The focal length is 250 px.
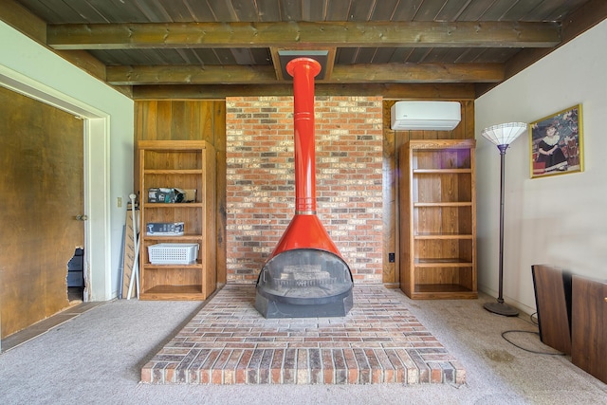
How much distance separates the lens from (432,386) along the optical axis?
1390mm

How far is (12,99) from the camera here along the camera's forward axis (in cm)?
193

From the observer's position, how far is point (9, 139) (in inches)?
75.3

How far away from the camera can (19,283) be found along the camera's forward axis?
1.96 metres

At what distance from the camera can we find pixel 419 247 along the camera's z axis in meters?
2.84

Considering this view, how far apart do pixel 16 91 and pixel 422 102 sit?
11.7 ft

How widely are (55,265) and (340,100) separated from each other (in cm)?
317

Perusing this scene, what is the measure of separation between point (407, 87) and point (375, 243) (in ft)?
5.88

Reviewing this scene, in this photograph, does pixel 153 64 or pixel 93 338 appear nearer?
pixel 93 338

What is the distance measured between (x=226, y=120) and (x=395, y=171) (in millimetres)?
1988

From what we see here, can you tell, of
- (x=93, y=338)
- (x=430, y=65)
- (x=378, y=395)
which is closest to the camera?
(x=378, y=395)

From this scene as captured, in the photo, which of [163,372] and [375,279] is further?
[375,279]

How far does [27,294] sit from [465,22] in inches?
161

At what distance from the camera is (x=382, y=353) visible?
1532mm

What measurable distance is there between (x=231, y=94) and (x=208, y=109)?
1.07ft

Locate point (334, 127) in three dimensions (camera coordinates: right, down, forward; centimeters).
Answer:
(34, -83, 279)

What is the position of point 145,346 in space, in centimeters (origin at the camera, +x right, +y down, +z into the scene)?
(-111, 101, 177)

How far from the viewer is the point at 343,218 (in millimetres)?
2756

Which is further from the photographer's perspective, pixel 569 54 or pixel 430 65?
pixel 430 65

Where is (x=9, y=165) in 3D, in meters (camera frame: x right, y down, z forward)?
(-2.22, -0.28, 1.91)

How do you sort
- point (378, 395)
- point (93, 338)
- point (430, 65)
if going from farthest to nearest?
point (430, 65), point (93, 338), point (378, 395)

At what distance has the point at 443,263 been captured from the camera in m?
2.61

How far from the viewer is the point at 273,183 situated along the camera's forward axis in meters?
2.77
